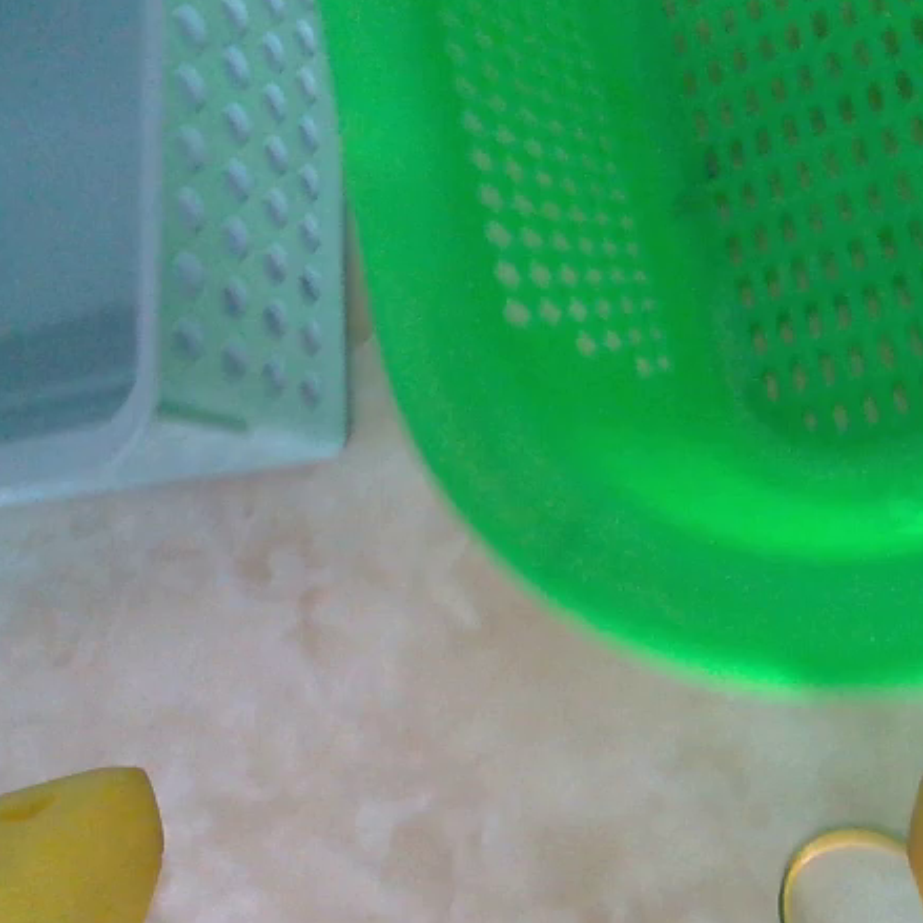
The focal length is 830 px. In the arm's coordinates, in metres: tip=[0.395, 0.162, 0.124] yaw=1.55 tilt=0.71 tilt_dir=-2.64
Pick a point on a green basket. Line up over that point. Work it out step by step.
Green basket: at (806, 406)
Where the gripper would land: (719, 711)
Offset right in the picture ≈ 0.024 m
Offset up in the picture ≈ 0.071 m
Picture right, in the arm's axes = (cos(yaw), sin(yaw)) = (cos(1.55), sin(1.55)) = (0.021, 1.000)
Picture up, in the arm's axes = (-sin(yaw), cos(yaw)) = (-1.000, 0.021)
Move = offset right * picture right + offset up * picture up = 0.024 * (0.021, 1.000) + 0.071 * (-1.000, 0.021) = (-0.070, 0.025) m
New position = tip + move = (0.395, 0.162) + (-0.070, 0.025) = (0.325, 0.187) m
Distance to move = sqrt((-0.070)^2 + 0.025^2) = 0.074 m
Lined up before the move (within 0.02 m)? 0.074 >= 0.02, so no
